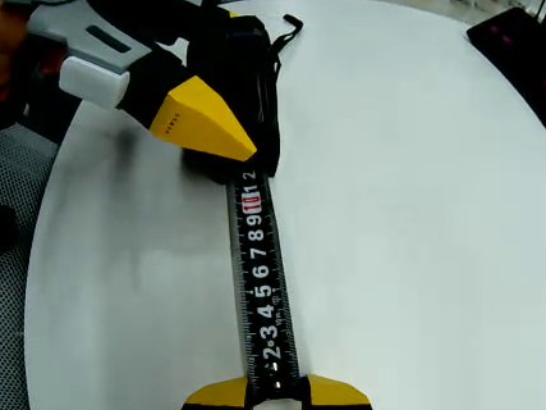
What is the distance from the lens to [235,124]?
0.415 ft

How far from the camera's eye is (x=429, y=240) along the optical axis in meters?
0.145

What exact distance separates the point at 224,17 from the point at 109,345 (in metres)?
0.206

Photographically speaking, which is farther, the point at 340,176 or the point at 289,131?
the point at 289,131

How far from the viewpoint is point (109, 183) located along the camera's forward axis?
18.4cm

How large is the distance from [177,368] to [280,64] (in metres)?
0.252

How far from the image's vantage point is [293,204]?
161 mm

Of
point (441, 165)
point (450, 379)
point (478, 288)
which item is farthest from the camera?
point (441, 165)

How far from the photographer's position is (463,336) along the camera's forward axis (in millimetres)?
115

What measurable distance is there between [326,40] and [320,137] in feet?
0.512

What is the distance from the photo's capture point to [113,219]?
16.7 cm

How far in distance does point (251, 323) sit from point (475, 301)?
0.442 feet

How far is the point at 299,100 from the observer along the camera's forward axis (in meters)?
0.205

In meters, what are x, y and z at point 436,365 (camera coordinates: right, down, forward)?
(0.091, 0.085, 0.110)

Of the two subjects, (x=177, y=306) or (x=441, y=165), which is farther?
(x=441, y=165)

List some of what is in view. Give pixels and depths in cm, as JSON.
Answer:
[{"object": "numbered blade", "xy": [260, 287], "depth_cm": 11.7}, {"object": "case", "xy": [235, 72], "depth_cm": 12.8}]

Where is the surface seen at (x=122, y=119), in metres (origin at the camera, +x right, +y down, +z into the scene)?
(-0.142, -0.085, 0.221)

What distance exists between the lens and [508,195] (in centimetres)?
15.9
